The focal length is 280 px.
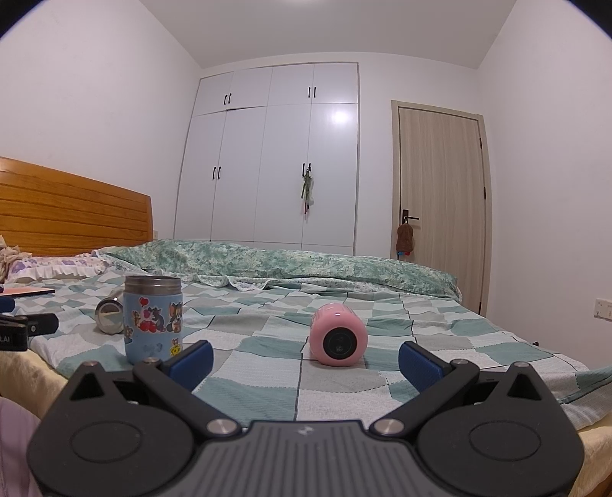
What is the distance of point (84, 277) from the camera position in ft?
3.249

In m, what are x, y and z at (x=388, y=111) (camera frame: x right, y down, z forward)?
(0.724, -1.472, 2.177)

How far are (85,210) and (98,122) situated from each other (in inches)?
26.38

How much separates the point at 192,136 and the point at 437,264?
8.595 feet

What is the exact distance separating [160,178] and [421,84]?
260.2 cm

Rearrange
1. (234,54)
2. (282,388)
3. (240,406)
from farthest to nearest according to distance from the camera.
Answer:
(234,54) → (282,388) → (240,406)

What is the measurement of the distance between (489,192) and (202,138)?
9.013ft

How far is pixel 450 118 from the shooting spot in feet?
6.840

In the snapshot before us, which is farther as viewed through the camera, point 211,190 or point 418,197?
point 211,190

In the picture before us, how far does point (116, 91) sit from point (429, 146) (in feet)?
8.585

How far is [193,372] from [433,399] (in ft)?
0.313

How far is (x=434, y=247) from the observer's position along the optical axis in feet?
7.166

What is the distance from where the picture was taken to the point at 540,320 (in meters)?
1.347

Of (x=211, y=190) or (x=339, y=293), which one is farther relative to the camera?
(x=211, y=190)

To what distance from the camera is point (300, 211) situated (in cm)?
234.3

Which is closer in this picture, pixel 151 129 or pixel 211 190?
pixel 151 129

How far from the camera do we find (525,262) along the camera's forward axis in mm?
1587

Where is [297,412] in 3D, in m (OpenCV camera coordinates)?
(-0.009, 0.124, 0.239)

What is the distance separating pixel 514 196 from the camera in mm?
1709

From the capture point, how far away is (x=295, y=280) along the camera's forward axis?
1122mm

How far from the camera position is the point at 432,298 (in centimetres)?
102.2

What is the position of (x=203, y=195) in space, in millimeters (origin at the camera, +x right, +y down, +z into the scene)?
(-984, -761, 2485)

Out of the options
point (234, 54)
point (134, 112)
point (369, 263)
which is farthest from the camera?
point (234, 54)
